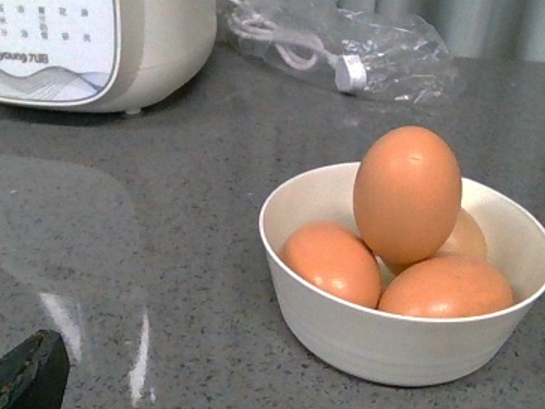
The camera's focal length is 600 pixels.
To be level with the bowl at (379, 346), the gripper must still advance 8.4 centimetres.
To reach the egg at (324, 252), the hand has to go right.
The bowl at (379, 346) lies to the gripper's right.
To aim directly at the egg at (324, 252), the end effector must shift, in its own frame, down.
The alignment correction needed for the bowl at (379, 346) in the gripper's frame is 3.8 centimetres to the right and 7.6 centimetres down.
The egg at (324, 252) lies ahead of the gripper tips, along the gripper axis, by 12.5 centimetres.
